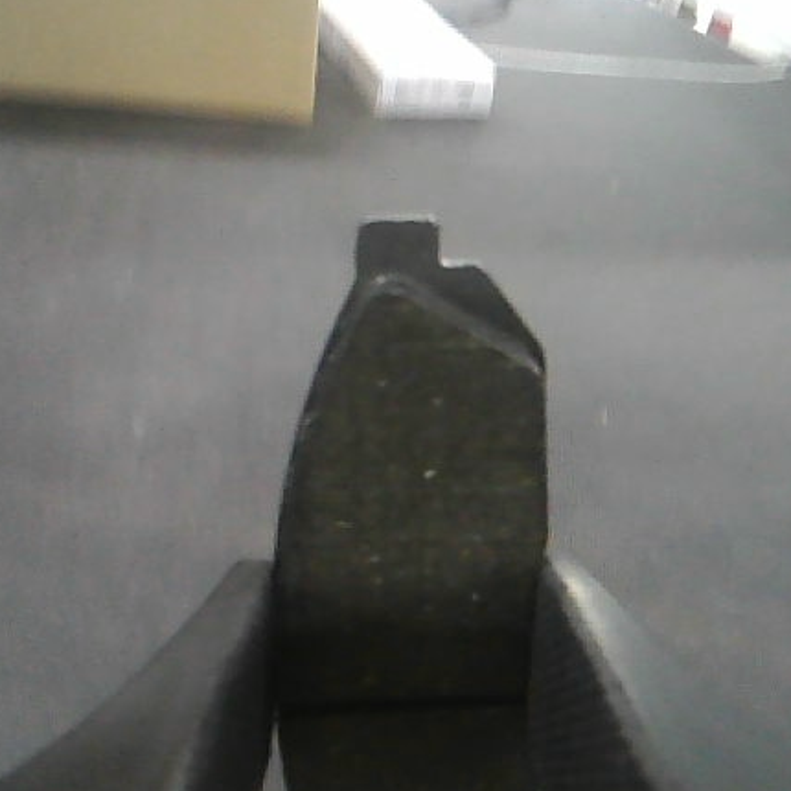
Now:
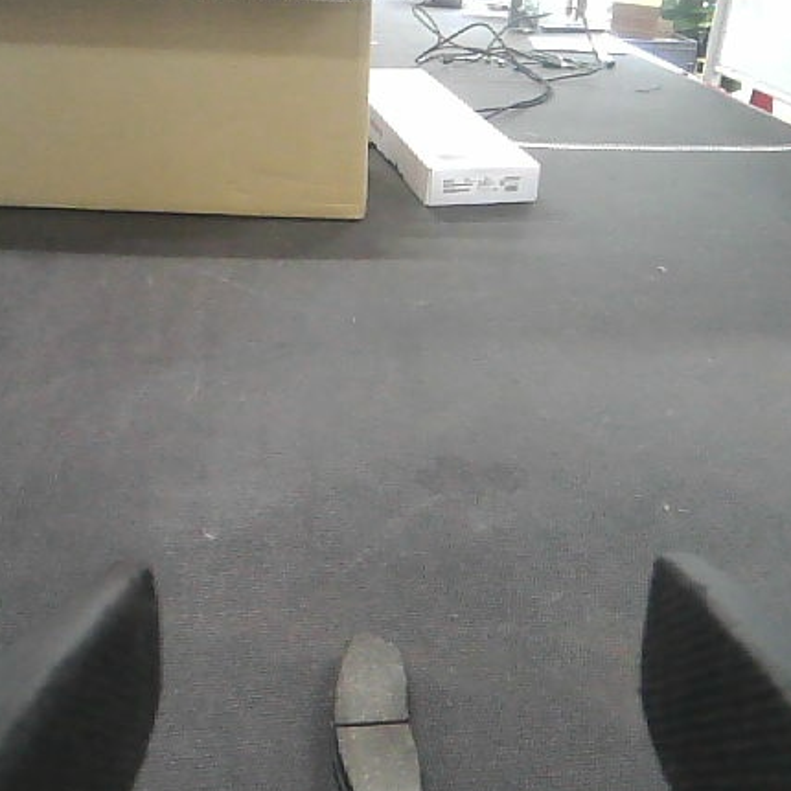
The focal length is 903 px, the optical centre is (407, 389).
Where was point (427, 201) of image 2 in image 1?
[379, 106]
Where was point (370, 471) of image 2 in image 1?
[307, 370]
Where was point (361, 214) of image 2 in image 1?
[309, 114]
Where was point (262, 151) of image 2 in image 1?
[205, 40]
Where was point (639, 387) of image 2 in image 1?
[583, 300]
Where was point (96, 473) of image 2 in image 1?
[18, 360]
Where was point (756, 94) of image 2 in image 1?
[714, 24]
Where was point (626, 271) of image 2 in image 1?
[577, 187]
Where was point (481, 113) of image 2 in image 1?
[438, 21]
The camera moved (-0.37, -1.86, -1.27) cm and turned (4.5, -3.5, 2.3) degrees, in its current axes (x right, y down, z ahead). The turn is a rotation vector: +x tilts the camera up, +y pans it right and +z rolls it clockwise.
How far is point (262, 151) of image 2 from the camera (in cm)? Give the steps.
In image 1: (205, 40)
Lens distortion: small
With the camera's turn undone = (205, 40) rotated by (-4.5, 3.5, -2.3) degrees = (255, 130)
Parallax in y = 130 - 151 = -21 px
Pixels from centre = 130 - 389 = -259 px
Depth = (focal length × move down - pixels from centre × move ahead) / parallax = (903 × (-1.86) - (-259) × (-1.27)) / (-21) = (-1679.58 - 328.93) / (-21) = -2008.51 / (-21) = 95.6 cm
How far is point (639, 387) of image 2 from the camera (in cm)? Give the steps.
In image 1: (583, 300)
Lens distortion: small
With the camera's turn undone = (583, 300) rotated by (-4.5, 3.5, -2.3) degrees = (638, 362)
Parallax in y = 362 - 387 = -25 px
Pixels from centre = 362 - 389 = -27 px
Depth = (focal length × move down - pixels from centre × move ahead) / parallax = (903 × (-1.86) - (-27) × (-1.27)) / (-25) = (-1679.58 - 34.29) / (-25) = -1713.87 / (-25) = 68.6 cm
